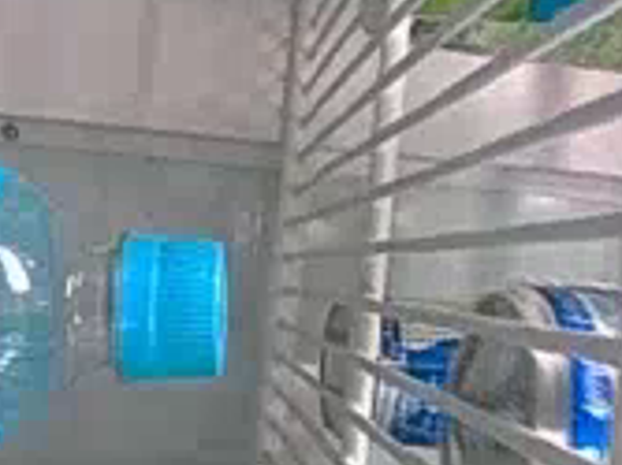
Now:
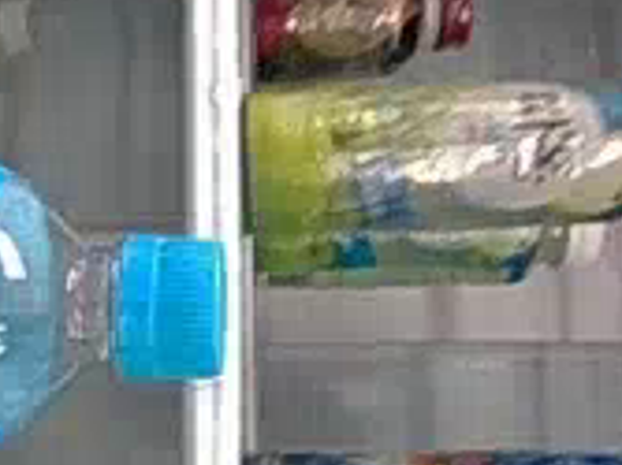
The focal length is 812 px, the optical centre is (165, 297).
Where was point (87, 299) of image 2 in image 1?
moved
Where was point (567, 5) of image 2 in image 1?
out of view
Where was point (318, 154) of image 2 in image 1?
out of view
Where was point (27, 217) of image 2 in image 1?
moved
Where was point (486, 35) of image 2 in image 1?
out of view
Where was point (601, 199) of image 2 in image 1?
out of view
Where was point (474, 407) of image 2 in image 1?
[560, 255]
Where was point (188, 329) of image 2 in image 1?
moved
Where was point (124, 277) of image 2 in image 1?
moved
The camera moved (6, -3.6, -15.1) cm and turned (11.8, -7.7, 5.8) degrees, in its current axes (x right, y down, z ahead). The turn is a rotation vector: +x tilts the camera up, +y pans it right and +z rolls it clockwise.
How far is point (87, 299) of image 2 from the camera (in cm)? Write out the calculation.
Match in image 1: it moved, so can't triangulate
Depth by eye: about 17.3 cm
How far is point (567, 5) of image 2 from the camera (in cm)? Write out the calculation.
Match in image 1: out of view, so can't triangulate
Depth by eye: about 57.8 cm
